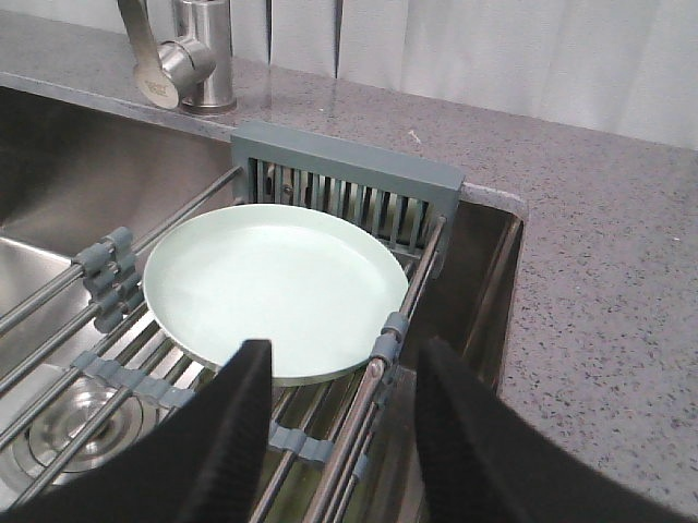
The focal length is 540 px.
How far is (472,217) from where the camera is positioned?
16.51 inches

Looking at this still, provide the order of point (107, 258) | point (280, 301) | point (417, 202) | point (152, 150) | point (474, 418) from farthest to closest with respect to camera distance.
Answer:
point (152, 150)
point (417, 202)
point (280, 301)
point (107, 258)
point (474, 418)

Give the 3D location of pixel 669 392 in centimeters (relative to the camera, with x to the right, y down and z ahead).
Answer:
(14.3, 6.6, 24.5)

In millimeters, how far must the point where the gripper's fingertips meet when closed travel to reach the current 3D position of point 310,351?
223

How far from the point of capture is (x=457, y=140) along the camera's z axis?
0.49 meters

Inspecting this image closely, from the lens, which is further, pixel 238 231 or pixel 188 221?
pixel 238 231

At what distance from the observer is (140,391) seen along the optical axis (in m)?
0.31

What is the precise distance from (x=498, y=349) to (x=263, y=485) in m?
0.15

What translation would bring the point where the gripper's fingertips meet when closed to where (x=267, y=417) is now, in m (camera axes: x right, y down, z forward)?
(-0.017, 0.005, -0.011)

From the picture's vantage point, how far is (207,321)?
0.35 m

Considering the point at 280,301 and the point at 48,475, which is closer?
the point at 48,475

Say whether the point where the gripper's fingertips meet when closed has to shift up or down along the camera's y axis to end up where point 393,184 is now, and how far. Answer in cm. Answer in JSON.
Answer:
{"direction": "up", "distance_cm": 8.0}

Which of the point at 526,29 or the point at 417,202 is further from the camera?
the point at 526,29

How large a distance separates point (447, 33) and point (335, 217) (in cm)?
24.2

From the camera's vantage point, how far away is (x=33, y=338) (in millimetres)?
538

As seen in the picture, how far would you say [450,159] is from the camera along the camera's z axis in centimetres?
45.2

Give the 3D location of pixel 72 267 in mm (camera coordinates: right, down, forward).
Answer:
(-152, 11, 295)

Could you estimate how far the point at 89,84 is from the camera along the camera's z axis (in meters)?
0.53

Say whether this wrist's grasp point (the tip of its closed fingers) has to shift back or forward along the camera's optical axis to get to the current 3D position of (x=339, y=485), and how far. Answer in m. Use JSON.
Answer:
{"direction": "forward", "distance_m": 0.107}

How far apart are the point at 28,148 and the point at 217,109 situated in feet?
0.73

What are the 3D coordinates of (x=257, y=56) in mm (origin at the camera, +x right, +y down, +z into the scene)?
(-108, -224, 629)

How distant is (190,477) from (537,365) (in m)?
0.22

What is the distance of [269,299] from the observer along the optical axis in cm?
38.1

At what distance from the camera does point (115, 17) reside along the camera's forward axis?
0.69 metres

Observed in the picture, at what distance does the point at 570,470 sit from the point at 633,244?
12.69 inches

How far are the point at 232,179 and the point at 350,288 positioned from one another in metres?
0.15

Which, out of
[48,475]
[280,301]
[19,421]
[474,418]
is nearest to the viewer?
[474,418]
